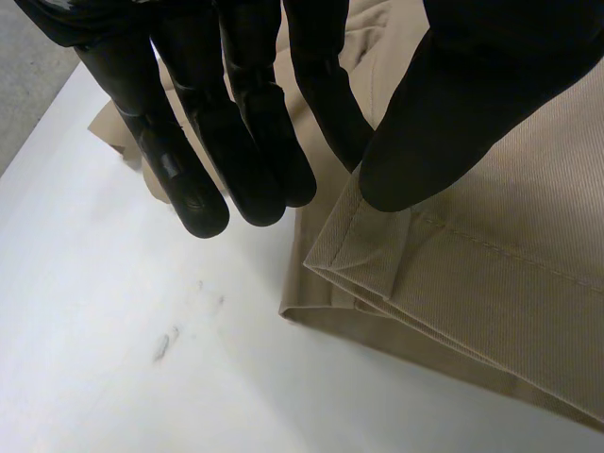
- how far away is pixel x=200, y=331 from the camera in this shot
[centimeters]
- 23 centimeters
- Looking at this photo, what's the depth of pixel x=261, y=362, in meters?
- 0.20 meters
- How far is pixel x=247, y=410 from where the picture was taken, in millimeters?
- 188 millimeters
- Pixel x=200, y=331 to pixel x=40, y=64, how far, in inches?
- 24 inches
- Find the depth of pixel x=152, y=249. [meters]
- 0.28 meters
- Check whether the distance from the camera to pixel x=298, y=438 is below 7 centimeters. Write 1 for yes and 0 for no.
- 0
